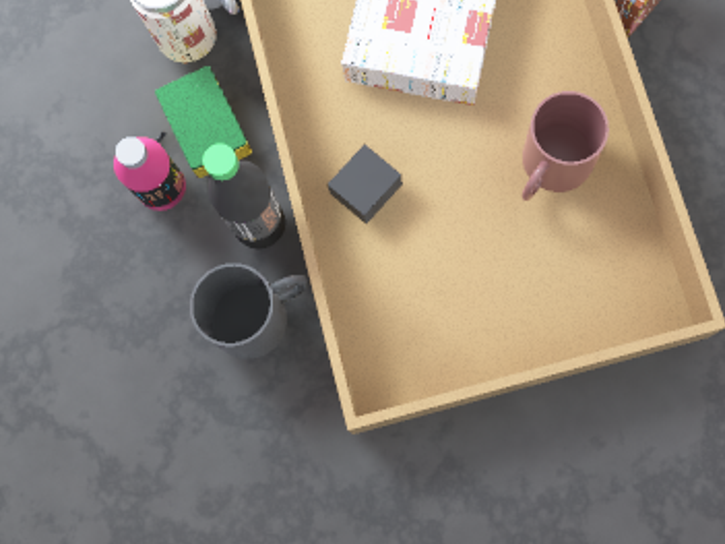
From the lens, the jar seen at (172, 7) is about 1.090 m away.
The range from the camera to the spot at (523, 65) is 1.192 m.
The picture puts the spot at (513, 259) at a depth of 1.145 m.
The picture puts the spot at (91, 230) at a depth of 1.186 m.
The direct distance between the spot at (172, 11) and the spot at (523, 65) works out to 0.402 m.
